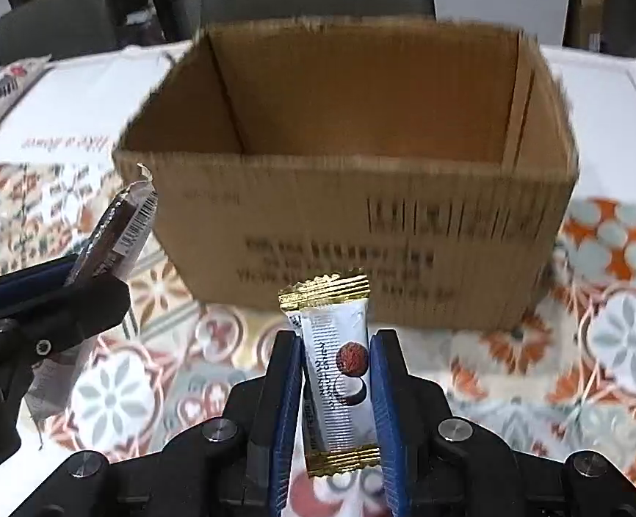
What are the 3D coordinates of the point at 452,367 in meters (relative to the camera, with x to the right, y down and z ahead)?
(0.088, 0.073, 0.283)

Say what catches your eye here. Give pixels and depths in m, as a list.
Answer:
- open brown cardboard box [351, 172]: 0.191 m

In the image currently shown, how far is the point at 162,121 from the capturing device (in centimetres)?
26.4

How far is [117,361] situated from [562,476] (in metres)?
0.322

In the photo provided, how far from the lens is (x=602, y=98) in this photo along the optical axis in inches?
17.18

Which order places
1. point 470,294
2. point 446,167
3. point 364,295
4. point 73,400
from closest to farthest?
1. point 364,295
2. point 446,167
3. point 470,294
4. point 73,400

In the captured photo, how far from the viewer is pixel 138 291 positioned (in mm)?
356

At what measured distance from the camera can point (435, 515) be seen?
0.219 feet

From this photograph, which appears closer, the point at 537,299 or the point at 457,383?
the point at 457,383

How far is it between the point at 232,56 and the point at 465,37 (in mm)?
171

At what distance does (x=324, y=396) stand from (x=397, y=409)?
3.2 centimetres

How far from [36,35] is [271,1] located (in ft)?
1.883

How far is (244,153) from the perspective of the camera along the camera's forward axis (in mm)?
394

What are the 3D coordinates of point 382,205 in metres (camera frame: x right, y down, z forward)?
(0.030, -0.024, 0.204)

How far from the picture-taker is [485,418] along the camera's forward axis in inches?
10.15

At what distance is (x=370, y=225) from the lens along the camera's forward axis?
217 millimetres

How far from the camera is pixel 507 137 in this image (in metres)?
0.318

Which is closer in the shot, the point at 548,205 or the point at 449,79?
the point at 548,205
